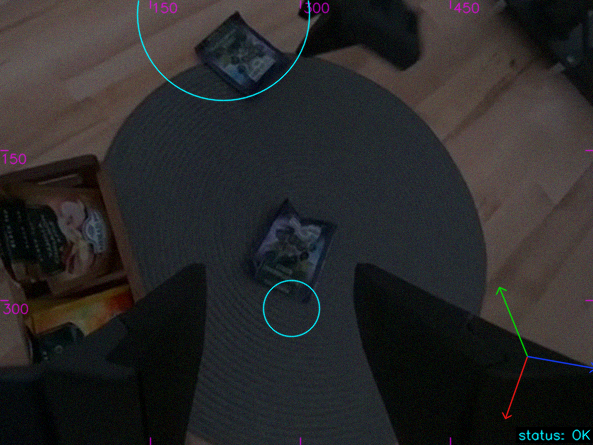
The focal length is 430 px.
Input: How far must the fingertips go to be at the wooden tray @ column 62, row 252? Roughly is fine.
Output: Approximately 20 cm
